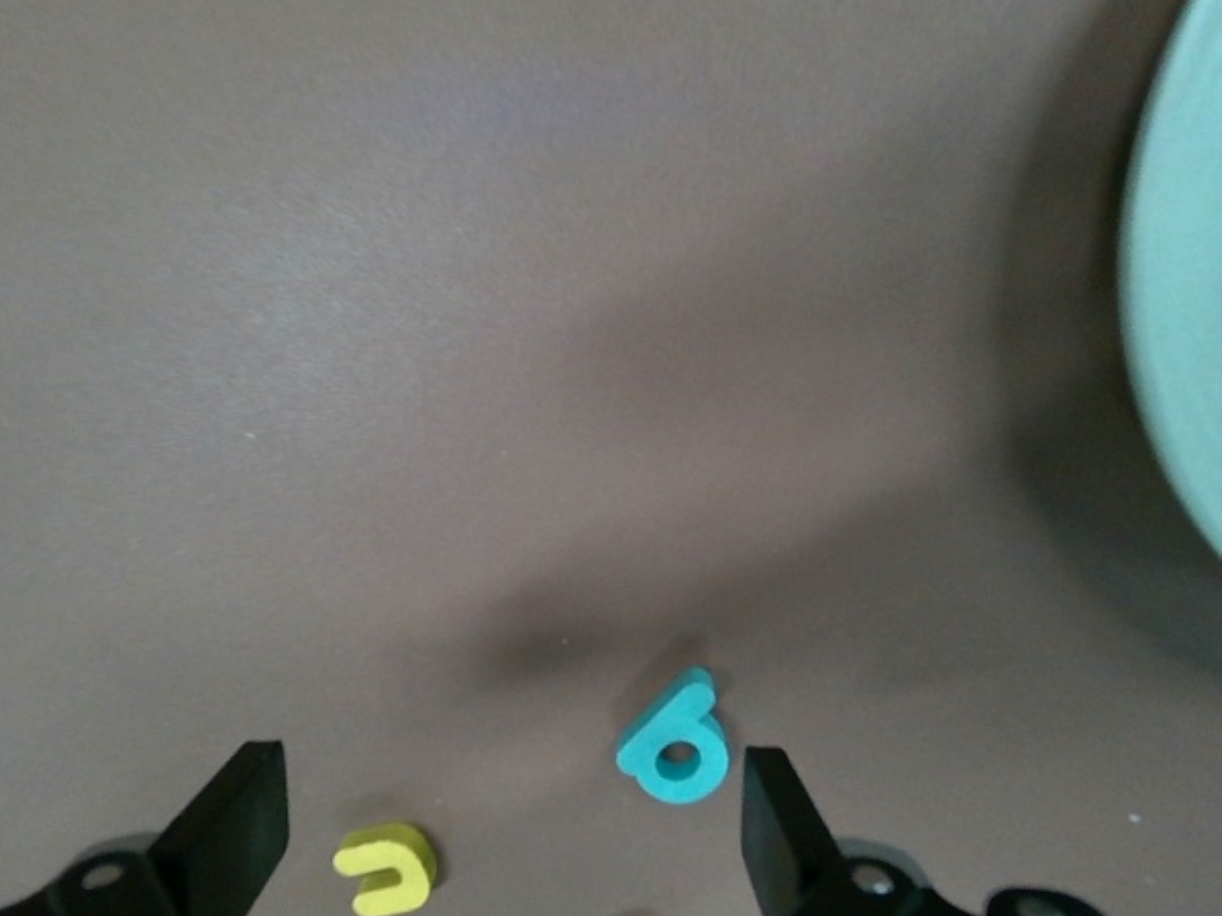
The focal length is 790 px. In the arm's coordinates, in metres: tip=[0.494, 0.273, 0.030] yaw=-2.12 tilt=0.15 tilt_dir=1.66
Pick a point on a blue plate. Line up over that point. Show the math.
Blue plate: pixel (1174, 184)
Where the gripper would land: (549, 679)
Error right in the picture ≈ 0.124 m
Error up in the picture ≈ 0.115 m
Picture right, in the arm's axes = (cos(yaw), sin(yaw)) = (cos(-2.12), sin(-2.12)) = (-0.522, -0.853)
Picture up, in the arm's axes = (-sin(yaw), cos(yaw)) = (0.853, -0.522)
Move = error right * picture right + error up * picture up = 0.124 * (-0.522, -0.853) + 0.115 * (0.853, -0.522) = (0.033, -0.166) m
Target = tip + move = (0.494, 0.273) + (0.033, -0.166) = (0.527, 0.107) m
Distance to move = sqrt(0.033^2 + (-0.166)^2) = 0.169 m
Lined up before moving (within 0.02 m)? 0.169 >= 0.02, so no
